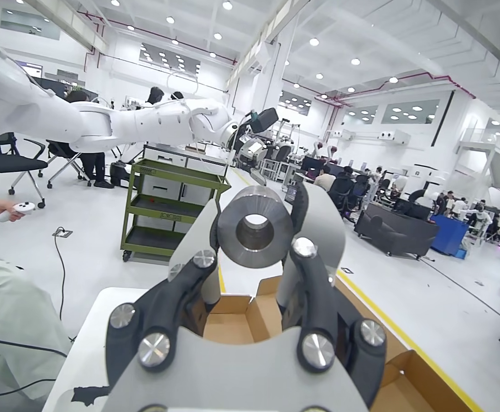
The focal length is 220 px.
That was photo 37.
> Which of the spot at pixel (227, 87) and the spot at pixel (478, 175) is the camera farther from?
The spot at pixel (227, 87) sits farther back.
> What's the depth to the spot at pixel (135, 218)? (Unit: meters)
Approximately 1.81 metres.
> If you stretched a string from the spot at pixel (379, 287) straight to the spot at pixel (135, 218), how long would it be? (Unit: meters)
My estimate is 2.56 metres.
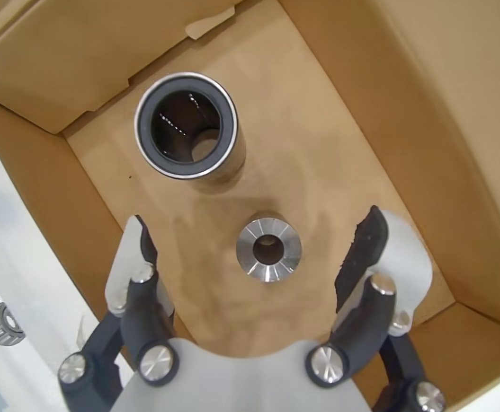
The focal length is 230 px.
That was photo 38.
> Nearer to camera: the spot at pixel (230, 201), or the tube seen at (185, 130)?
The tube seen at (185, 130) is in front.
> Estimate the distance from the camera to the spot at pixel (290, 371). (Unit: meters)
That's 0.06 metres.
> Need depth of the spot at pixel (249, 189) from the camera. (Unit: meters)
The camera is 0.17 metres from the spot at pixel (249, 189).
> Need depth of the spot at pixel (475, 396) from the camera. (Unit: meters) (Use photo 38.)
0.11 metres from the camera.
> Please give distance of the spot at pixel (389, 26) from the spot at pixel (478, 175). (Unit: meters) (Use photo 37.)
Best guess: 4.01 metres.
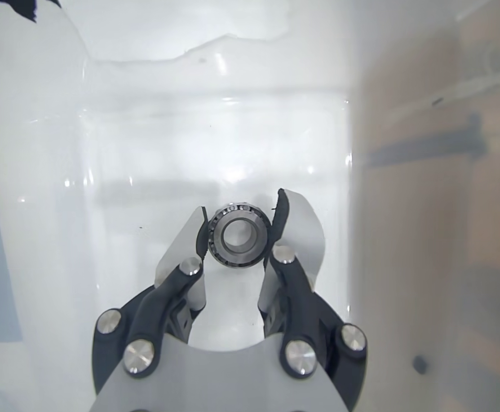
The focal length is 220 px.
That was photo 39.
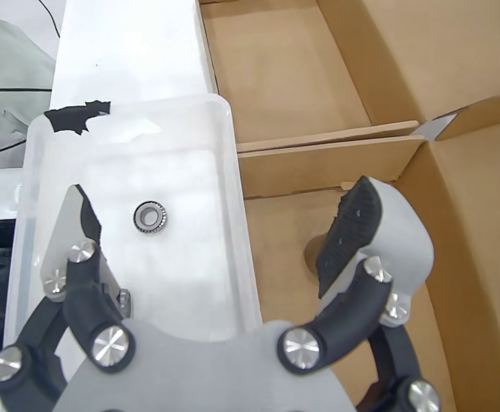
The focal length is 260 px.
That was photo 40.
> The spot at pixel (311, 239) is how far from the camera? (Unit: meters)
Looks like 0.30 metres.
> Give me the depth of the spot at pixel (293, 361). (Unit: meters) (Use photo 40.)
It's roughly 0.06 metres from the lens.
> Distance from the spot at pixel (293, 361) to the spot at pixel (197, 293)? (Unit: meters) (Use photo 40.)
Just about 0.24 metres.
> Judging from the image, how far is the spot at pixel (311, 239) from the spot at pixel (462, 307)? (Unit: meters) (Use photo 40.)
Close to 0.15 metres.
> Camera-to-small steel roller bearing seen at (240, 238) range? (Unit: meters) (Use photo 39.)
Close to 0.12 metres.
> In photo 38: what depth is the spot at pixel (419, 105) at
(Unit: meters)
Approximately 0.10 metres.
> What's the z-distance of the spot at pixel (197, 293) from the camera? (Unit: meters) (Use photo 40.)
The depth is 0.28 metres.
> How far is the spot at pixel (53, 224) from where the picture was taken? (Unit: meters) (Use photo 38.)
About 0.13 metres.
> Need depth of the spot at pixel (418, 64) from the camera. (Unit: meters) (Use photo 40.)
Roughly 0.28 metres.
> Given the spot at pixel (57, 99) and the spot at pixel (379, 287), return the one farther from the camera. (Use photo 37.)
That would be the spot at pixel (379, 287).
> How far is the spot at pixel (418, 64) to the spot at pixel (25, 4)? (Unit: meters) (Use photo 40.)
Somewhere around 1.67 metres.
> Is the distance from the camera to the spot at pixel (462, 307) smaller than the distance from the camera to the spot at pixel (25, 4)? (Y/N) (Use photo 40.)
Y
